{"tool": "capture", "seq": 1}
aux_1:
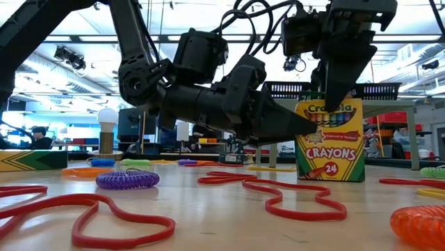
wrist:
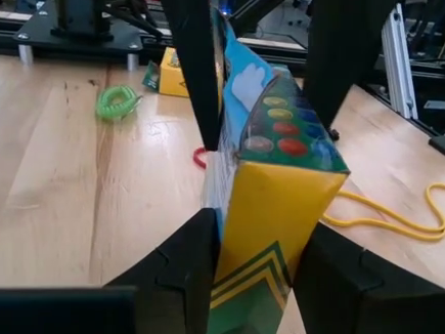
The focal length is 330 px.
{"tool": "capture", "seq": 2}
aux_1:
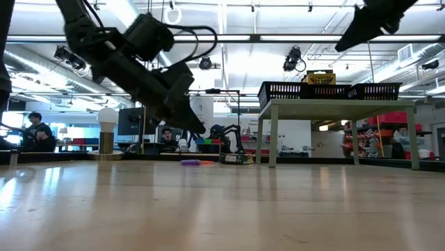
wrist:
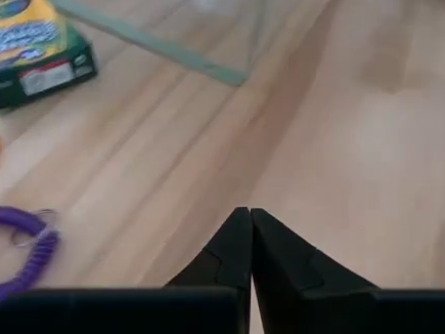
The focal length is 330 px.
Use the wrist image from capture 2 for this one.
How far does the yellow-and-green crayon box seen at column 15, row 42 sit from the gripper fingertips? That's about 20.5 cm.
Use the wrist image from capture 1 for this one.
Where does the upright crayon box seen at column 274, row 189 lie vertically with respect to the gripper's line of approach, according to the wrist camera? Target offset 2.5 cm up.
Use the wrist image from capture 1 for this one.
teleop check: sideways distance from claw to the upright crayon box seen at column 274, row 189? Something like 0.2 cm to the right.
